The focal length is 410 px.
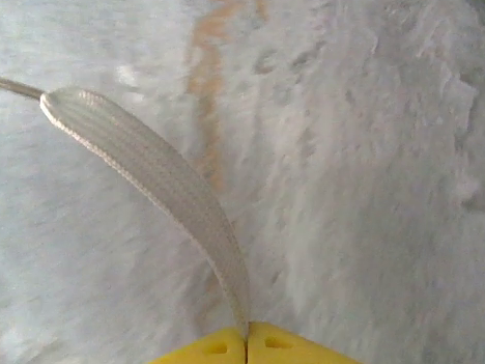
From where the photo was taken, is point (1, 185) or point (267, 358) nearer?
point (267, 358)

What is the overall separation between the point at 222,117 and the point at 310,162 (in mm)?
28

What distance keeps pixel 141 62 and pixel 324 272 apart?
0.080 metres

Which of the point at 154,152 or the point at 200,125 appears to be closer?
the point at 154,152

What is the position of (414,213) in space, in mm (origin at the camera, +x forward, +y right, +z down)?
(106, 45, 8)

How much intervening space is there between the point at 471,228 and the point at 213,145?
7.2cm

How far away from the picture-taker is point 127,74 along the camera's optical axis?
11.9 cm

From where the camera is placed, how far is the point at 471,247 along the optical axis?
0.341 ft

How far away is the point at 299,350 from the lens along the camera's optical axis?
0.076m

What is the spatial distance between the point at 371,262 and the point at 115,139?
75 mm

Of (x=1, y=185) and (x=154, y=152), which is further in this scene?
(x=1, y=185)

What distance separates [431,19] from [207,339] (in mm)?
89

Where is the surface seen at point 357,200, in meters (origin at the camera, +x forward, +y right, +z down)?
(0.109, 0.031, 0.005)

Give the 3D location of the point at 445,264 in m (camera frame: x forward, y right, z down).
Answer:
(0.107, 0.054, 0.022)

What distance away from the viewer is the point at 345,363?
0.232ft

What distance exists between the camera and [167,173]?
0.275 feet

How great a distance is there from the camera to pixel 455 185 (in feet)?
0.334

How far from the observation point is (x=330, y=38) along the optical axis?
0.103 meters

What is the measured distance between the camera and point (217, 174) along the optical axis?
0.118 meters

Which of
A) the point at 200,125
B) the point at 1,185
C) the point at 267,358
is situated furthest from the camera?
the point at 1,185

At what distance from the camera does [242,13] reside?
0.107 meters

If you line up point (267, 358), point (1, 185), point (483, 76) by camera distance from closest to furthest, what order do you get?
point (267, 358), point (483, 76), point (1, 185)
